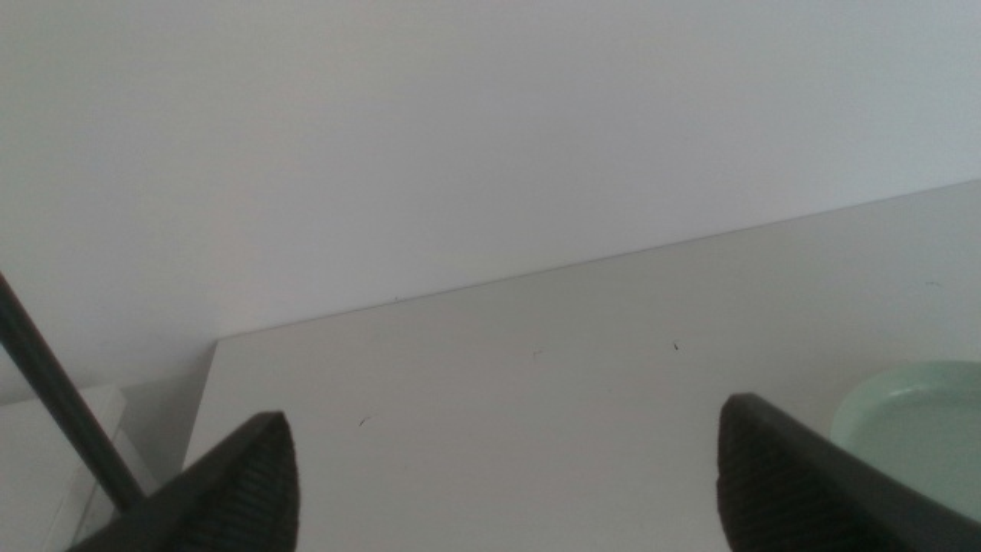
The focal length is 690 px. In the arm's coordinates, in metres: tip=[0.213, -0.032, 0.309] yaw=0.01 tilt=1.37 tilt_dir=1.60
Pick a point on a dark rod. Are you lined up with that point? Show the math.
Dark rod: pixel (62, 399)
Spot straight below the gripper: below the picture
Error right in the picture: about -0.293 m
Error up in the picture: about 0.246 m
Picture right, in the arm's axes = (cos(yaw), sin(yaw)) = (cos(0.01), sin(0.01)) = (1.000, 0.010)
Picture up, in the arm's axes = (-sin(yaw), cos(yaw)) = (-0.010, 1.000)
Move = error right * picture right + error up * picture up = -0.293 * (1.000, 0.010) + 0.246 * (-0.010, 1.000) = (-0.295, 0.243) m
New position = tip + move = (0.213, -0.032) + (-0.295, 0.243) = (-0.082, 0.211) m
Length of the move = sqrt((-0.295)^2 + 0.243^2) = 0.382 m
Lined up (within 0.02 m)? 0.382 >= 0.02, so no
